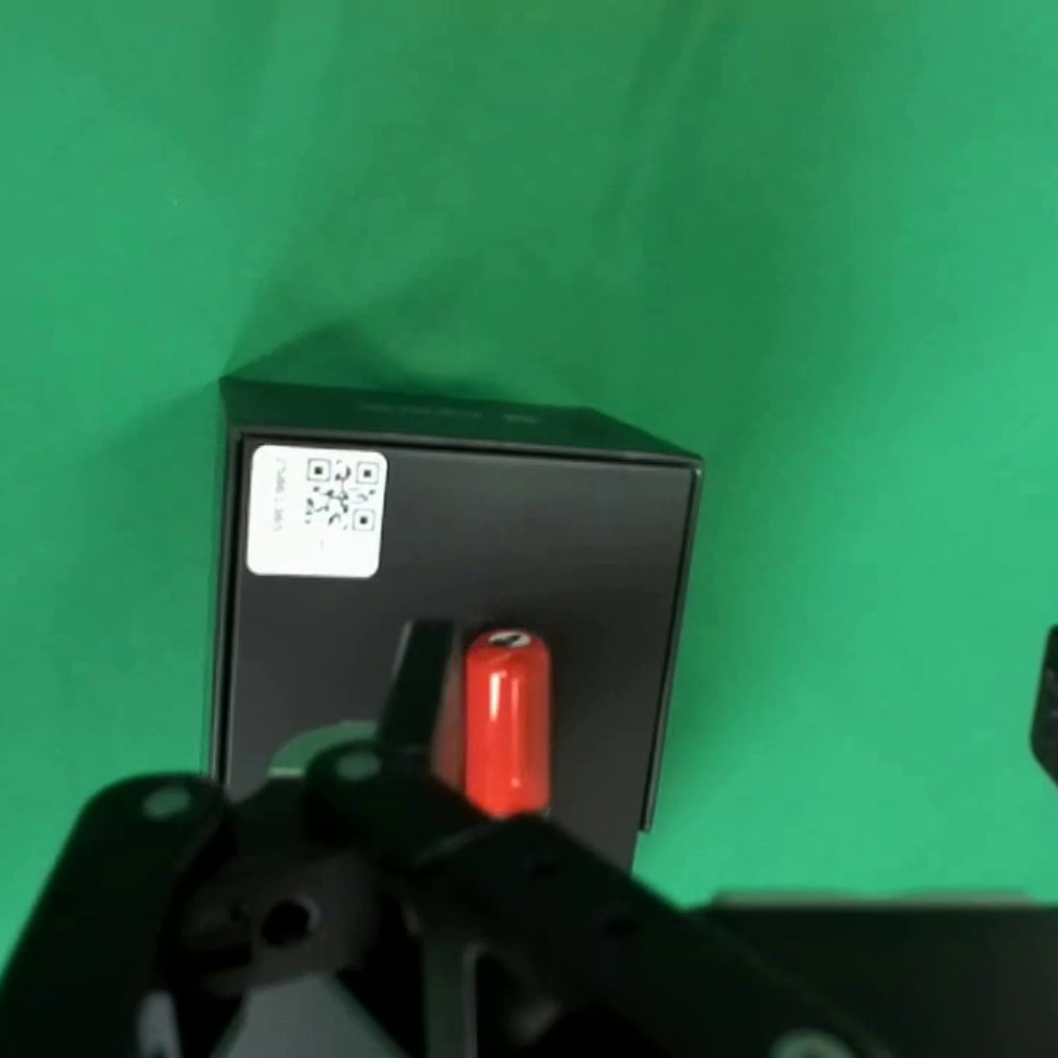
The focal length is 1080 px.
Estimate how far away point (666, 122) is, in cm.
29.5
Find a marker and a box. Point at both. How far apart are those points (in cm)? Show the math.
Marker: at (507, 722), depth ≈ 22.8 cm
Box: at (548, 535), depth ≈ 23.0 cm
Gap in the image plane ≈ 4.1 cm
Depth gap = 23.0 − 22.8 = 0.2 cm
Total distance = √(gap in the image plane² + depth gap²) = √(4.1² + 0.2²) = 4.1 cm
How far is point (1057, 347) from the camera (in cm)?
35.8
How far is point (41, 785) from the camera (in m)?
0.284
